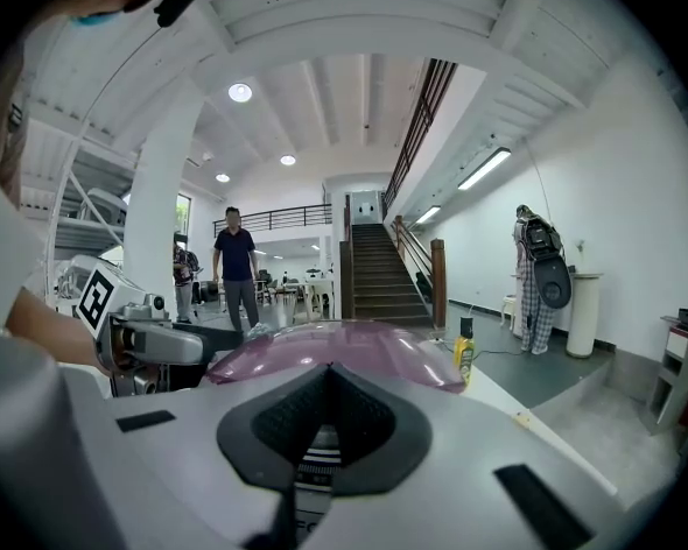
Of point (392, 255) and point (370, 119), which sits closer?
point (392, 255)

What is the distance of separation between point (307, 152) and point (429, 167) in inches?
251.25

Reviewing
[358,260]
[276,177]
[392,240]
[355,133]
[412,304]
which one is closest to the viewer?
[412,304]

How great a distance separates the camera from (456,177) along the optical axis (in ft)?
9.14

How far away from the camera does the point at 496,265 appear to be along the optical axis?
258.7 centimetres

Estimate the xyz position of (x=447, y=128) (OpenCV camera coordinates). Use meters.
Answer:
(1.220, -1.697, 1.552)

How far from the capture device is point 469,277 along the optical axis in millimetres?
3445

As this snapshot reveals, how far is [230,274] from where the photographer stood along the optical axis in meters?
2.07

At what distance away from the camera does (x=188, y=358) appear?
0.369 feet

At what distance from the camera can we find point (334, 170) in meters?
6.81

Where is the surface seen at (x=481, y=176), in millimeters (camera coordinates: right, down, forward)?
(2036, -1450, 2058)

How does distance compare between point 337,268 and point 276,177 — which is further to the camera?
point 276,177

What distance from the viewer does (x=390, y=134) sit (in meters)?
5.77

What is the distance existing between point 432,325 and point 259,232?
7.14 m

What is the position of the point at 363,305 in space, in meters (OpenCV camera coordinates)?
(0.332, 0.530, 2.987)

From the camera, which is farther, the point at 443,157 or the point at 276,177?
the point at 276,177

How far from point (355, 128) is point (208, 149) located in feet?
18.83

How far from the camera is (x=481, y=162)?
219.8cm

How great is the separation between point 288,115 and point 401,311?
22.426 feet

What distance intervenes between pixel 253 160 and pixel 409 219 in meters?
6.98

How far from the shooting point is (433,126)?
182.8cm

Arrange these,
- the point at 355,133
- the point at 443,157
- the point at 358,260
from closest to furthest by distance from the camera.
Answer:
the point at 443,157 → the point at 358,260 → the point at 355,133

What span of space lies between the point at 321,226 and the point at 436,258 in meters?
5.26
